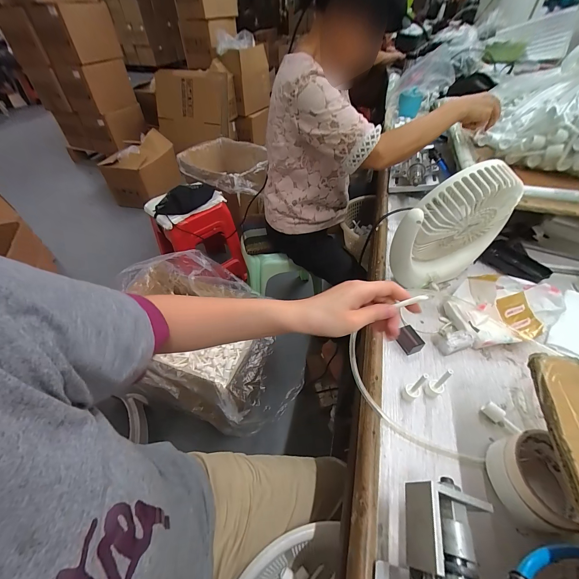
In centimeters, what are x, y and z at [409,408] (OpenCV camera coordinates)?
(16.3, 16.2, 37.2)

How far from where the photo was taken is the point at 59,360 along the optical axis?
170 mm

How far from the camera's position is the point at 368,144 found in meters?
0.601

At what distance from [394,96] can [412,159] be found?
2.462 ft

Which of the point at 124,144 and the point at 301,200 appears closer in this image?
the point at 301,200

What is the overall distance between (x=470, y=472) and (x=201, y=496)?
350 millimetres

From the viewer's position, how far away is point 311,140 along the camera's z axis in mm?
675

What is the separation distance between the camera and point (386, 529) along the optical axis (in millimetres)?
284

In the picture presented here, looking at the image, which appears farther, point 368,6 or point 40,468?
point 368,6

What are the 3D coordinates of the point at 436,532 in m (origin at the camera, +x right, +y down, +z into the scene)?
(0.117, 0.195, 0.216)

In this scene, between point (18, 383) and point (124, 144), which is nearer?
point (18, 383)

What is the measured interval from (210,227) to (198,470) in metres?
1.015

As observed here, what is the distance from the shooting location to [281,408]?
81.5 centimetres

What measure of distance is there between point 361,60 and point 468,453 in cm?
110.4

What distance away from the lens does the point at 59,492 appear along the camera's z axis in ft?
0.465

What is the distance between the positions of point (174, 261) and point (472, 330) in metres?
0.889

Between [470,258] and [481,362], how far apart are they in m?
0.199

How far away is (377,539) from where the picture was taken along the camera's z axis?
27.6 cm

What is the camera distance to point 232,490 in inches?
15.94

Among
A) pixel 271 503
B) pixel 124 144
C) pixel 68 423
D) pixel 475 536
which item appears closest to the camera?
pixel 68 423

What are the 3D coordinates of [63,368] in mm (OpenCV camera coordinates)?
(-149, 53, 172)

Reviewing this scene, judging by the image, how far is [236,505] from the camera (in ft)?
1.293

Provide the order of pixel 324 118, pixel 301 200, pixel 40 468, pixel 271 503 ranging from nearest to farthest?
1. pixel 40 468
2. pixel 271 503
3. pixel 324 118
4. pixel 301 200
